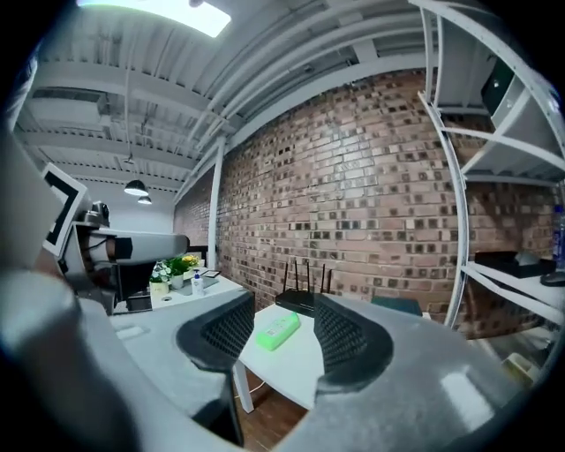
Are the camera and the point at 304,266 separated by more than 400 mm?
Yes.

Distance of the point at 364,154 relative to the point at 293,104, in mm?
932 mm.

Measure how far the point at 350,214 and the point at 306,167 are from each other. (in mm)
470 mm.

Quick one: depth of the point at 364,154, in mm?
664 mm.

